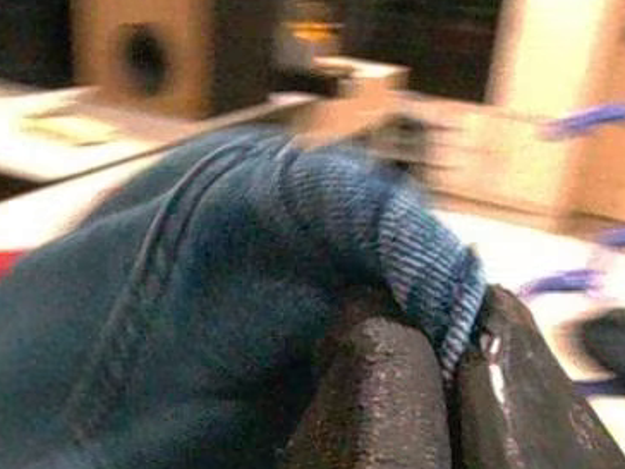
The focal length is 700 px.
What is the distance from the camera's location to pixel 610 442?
6.7 centimetres

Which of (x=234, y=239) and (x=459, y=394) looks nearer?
(x=459, y=394)

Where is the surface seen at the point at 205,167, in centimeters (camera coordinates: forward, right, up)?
(11.4, -1.7, 1.1)

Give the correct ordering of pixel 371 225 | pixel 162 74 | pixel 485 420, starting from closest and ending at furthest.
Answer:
pixel 485 420, pixel 371 225, pixel 162 74

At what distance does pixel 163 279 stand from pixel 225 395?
20 millimetres

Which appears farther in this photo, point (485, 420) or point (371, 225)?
point (371, 225)

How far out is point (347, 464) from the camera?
0.060 meters

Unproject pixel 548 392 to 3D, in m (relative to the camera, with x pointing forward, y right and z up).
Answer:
(0.068, 0.024, -0.016)

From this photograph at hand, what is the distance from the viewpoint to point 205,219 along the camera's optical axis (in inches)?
4.12

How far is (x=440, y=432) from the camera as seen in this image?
0.211ft

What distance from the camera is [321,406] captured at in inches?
2.67

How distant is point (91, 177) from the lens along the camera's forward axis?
839mm

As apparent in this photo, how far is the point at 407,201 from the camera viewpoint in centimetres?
8.7

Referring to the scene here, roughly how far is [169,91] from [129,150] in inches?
7.21

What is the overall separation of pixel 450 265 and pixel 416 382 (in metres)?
0.017

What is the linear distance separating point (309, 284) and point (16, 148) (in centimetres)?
87.7

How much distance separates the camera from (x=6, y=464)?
121 mm

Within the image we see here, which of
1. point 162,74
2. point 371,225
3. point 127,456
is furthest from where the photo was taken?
point 162,74

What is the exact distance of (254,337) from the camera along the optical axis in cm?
10.2

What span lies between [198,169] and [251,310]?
0.027 m

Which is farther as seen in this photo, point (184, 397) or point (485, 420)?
point (184, 397)

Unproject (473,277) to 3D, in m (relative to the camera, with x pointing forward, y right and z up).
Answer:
(0.079, 0.019, -0.005)

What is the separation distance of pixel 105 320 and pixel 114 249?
0.012m
